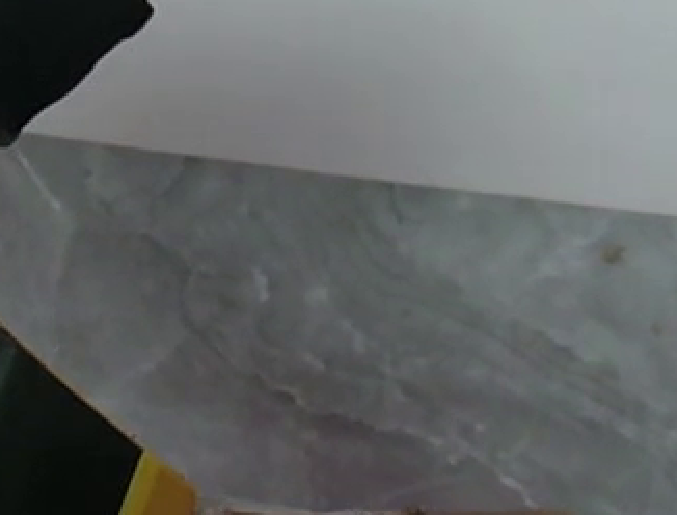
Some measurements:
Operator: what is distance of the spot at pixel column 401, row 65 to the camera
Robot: 471 millimeters or so.
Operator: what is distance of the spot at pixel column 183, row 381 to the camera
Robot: 417 millimeters or so.
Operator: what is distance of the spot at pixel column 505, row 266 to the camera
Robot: 478 millimeters or so.
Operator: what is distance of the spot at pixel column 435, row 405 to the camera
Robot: 413 millimeters or so.
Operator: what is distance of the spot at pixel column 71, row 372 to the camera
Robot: 418 millimeters or so.
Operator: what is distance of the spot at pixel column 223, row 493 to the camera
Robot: 376 millimeters or so.
